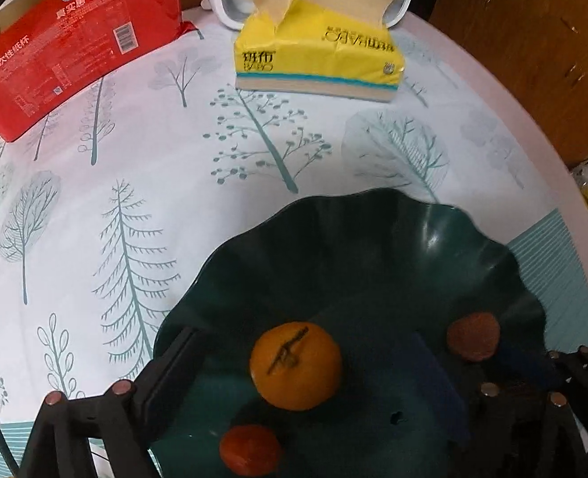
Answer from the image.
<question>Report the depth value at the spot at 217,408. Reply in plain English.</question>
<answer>About 109 mm from the camera.</answer>
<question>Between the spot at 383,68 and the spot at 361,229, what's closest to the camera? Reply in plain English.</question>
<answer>It looks like the spot at 361,229 is nearer.</answer>
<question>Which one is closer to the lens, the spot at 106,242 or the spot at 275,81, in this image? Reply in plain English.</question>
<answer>The spot at 106,242, it seems.</answer>
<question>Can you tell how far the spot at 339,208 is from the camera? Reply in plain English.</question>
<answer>About 137 mm from the camera.</answer>
